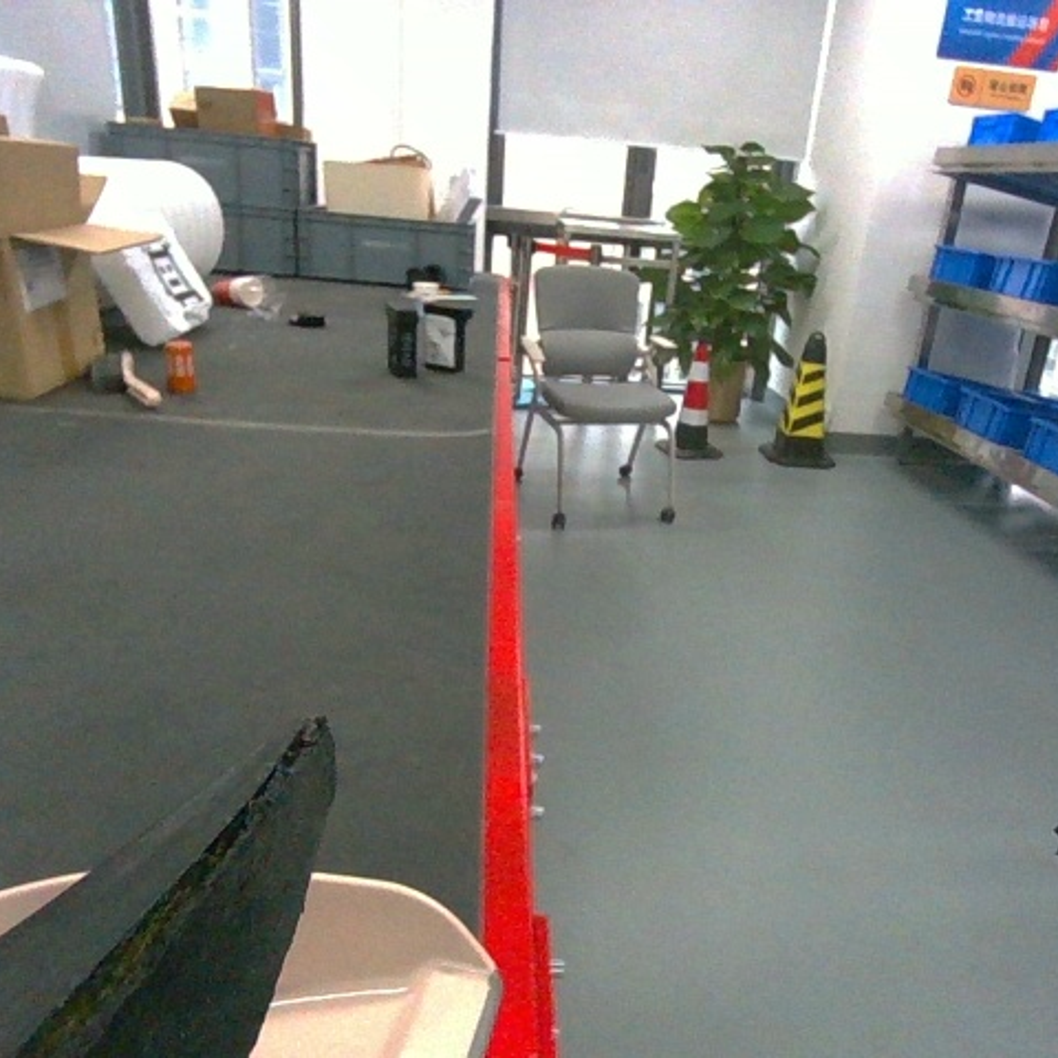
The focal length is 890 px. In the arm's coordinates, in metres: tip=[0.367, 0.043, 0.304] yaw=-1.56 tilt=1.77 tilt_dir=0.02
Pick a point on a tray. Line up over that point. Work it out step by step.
Tray: pixel (386, 970)
Where the gripper would land: below the picture
Gap right in the picture ~ -0.066 m
Gap up in the picture ~ 0.131 m
Picture right, in the arm's axes = (cos(yaw), sin(yaw)) = (cos(-1.56), sin(-1.56)) = (0.011, -1.000)
Picture up, in the arm's axes = (-sin(yaw), cos(yaw)) = (1.000, 0.011)
Move = gap right * picture right + gap up * picture up = -0.066 * (0.011, -1.000) + 0.131 * (1.000, 0.011) = (0.130, 0.067) m
New position = tip + move = (0.367, 0.043) + (0.130, 0.067) = (0.497, 0.110) m
Distance to move = sqrt(0.130**2 + 0.067**2) = 0.146 m
Lined up before moving (within 0.02 m)? 0.146 >= 0.02, so no
